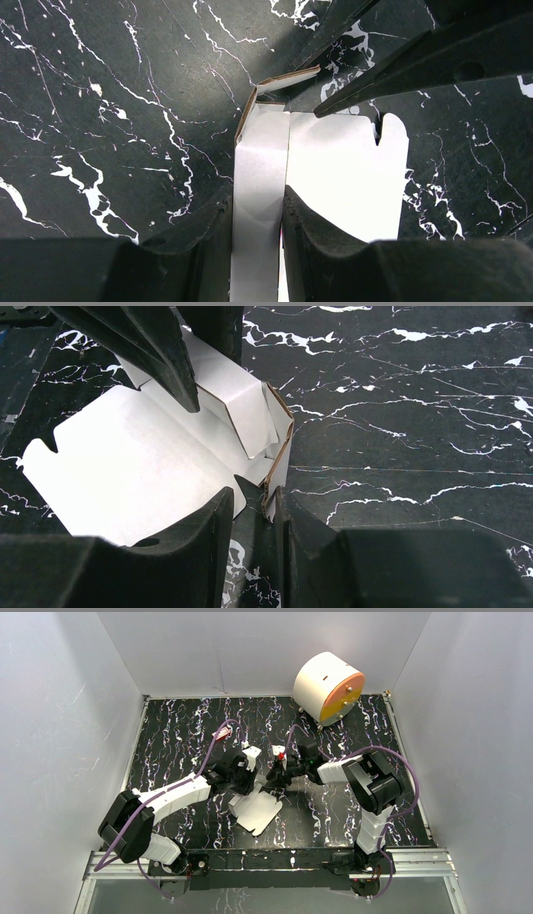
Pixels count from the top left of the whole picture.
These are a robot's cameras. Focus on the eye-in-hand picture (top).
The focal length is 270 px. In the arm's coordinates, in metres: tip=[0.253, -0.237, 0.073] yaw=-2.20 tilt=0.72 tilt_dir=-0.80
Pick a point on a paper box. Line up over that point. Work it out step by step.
Paper box: at (259, 170)
Going straight down, the gripper lands at: (257, 185)
Error right in the image: about -0.002 m
Error up in the image: about 0.015 m
Image right, in the arm's axes = (cos(yaw), sin(yaw)) = (cos(-2.20), sin(-2.20)) = (-0.589, -0.808)
Image up, in the arm's axes = (-sin(yaw), cos(yaw)) = (0.808, -0.589)
Move = error right * image right + error up * image up = -0.002 * (-0.589, -0.808) + 0.015 * (0.808, -0.589) = (0.013, -0.007) m
New position = tip + move = (0.253, -0.237) + (0.013, -0.007) = (0.266, -0.244) m
Length of the move = sqrt(0.013^2 + (-0.007)^2) = 0.015 m
Lined up already (within 0.02 m)? 0.015 < 0.02, so yes
